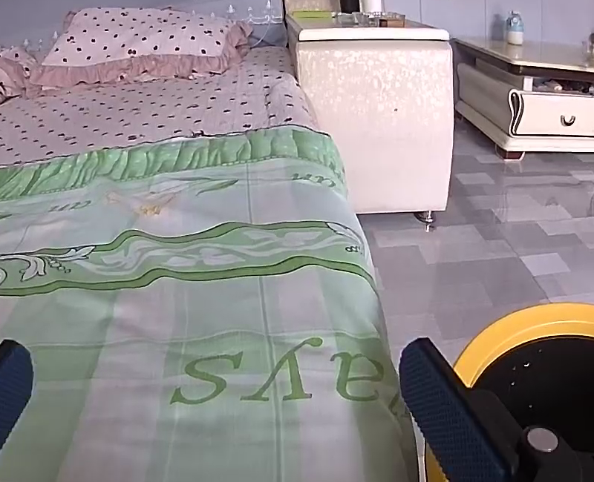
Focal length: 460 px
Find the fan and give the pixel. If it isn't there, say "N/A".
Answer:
N/A
